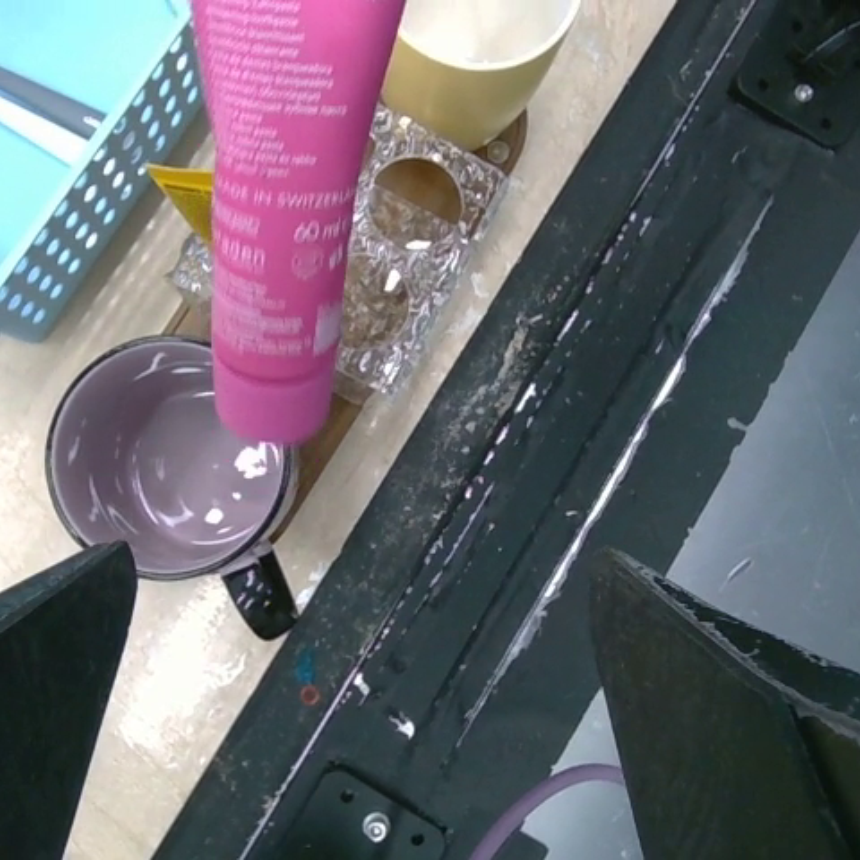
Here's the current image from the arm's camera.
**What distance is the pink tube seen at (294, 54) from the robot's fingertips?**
0.09 metres

